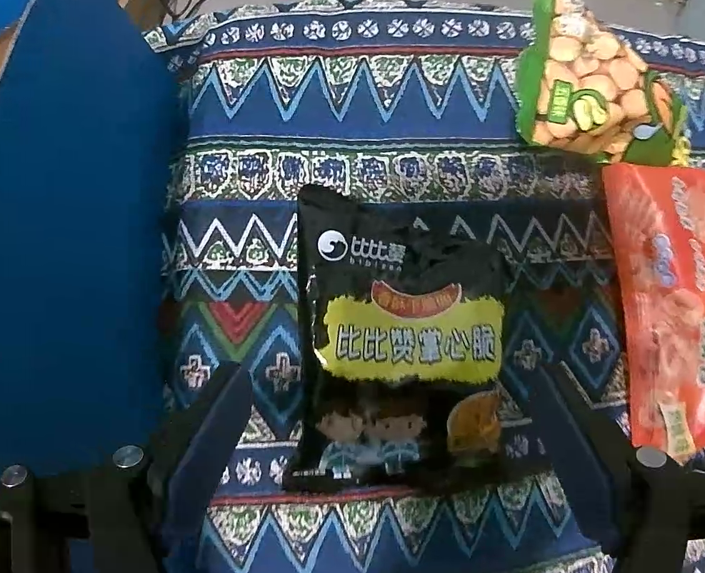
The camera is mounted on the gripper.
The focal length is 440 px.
I wonder if the red bag @ (681,311) is further away from the camera than the blue cardboard box @ (56,226). Yes or no?
Yes
Estimate the distance from the camera to the black snack bag @ (402,340). No need to be exact. Spell it out.
Fifteen centimetres
Range to the spot at pixel (118,24)? No need to be exact. Spell it out.
Fourteen centimetres
which one closer to camera, the spot at pixel (320,452) or the spot at pixel (246,188)?
The spot at pixel (320,452)
